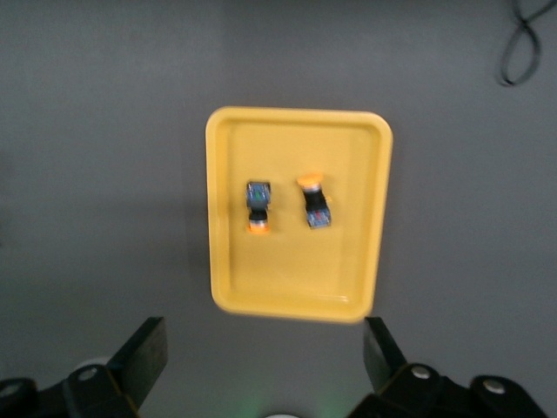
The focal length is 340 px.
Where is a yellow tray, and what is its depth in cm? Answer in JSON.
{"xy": [300, 272], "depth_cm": 57.2}
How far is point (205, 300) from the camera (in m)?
0.61
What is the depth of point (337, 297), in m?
0.58
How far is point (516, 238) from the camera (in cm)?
51.6
